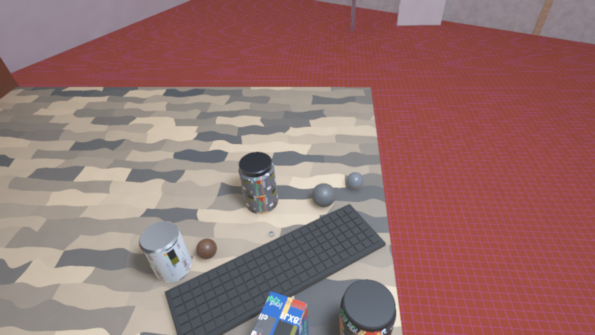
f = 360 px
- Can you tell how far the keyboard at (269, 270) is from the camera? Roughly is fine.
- 28 in
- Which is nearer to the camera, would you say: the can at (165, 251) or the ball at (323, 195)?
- The can
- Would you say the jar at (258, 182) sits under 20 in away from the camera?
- No
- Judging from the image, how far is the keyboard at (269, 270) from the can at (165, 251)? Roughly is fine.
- 8 in
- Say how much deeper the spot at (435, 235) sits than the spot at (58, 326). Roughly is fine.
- 37 in
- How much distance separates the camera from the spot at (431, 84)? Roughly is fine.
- 101 in
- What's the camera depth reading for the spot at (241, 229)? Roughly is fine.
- 32 in
